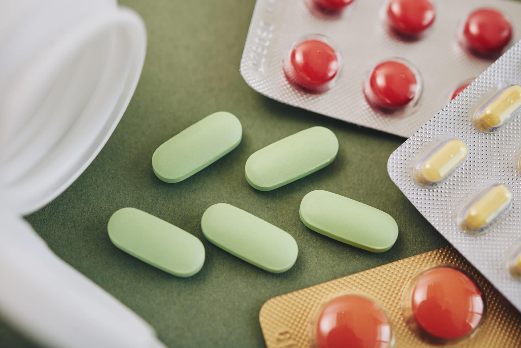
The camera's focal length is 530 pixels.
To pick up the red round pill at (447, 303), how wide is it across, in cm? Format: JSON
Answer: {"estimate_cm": 1.3}
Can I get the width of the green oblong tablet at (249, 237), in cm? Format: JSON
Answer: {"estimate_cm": 0.8}
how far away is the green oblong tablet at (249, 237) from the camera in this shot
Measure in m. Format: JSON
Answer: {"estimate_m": 0.094}
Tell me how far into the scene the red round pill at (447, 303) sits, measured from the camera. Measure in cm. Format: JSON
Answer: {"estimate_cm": 9.2}
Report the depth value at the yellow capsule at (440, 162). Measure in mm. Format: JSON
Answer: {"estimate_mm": 95}
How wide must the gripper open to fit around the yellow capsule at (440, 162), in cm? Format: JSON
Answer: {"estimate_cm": 0.5}
